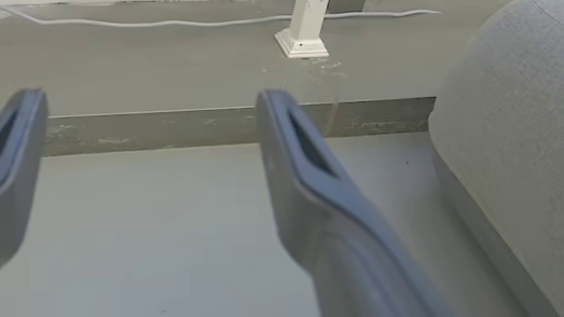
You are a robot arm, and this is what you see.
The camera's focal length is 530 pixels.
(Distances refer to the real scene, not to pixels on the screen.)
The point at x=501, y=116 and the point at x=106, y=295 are 47.9 centimetres apart.
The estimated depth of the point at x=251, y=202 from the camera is 75.8 centimetres.
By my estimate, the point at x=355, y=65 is 92.4 centimetres from the camera.
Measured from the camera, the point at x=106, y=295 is 60.8 centimetres away.
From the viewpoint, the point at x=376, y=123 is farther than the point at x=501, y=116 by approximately 25.7 centimetres.
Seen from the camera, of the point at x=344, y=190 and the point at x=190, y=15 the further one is the point at x=190, y=15.
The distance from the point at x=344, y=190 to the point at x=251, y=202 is 67.5 centimetres.
